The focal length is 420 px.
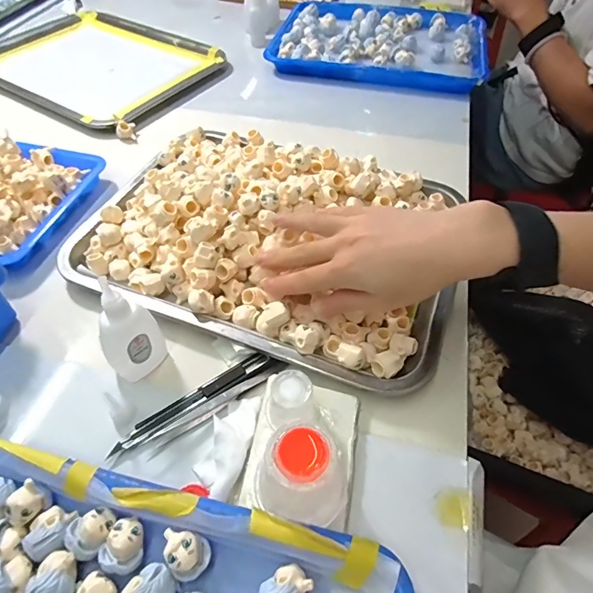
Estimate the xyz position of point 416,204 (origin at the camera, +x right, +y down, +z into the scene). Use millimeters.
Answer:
(127, -98, 440)

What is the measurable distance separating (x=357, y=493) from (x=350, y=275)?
0.146 m

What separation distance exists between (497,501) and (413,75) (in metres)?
0.634

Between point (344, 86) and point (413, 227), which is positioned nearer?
point (413, 227)

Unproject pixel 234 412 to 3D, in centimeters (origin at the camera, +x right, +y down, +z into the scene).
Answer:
(-4.6, 8.6, 30.9)

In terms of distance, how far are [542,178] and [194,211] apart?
2.522 ft

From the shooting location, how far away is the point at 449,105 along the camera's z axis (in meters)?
0.580

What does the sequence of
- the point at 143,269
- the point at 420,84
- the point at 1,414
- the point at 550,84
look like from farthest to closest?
the point at 550,84
the point at 420,84
the point at 143,269
the point at 1,414

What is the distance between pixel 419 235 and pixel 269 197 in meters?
0.165

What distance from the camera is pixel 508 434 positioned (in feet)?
1.640

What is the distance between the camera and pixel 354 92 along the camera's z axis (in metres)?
0.627

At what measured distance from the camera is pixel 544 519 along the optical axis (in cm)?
58.7

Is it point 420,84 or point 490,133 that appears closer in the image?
point 420,84

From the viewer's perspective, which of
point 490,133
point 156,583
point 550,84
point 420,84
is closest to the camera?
point 156,583

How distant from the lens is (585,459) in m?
0.481

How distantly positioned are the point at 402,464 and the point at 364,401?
0.170 feet

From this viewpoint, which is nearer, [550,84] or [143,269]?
[143,269]

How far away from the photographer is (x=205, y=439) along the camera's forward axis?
30.0 cm

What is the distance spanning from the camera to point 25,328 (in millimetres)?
364

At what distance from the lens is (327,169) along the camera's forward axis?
17.53 inches

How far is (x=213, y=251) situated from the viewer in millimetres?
353

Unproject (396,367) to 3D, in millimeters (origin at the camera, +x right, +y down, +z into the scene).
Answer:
(77, 54, 318)

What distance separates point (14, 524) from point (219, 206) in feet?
0.881
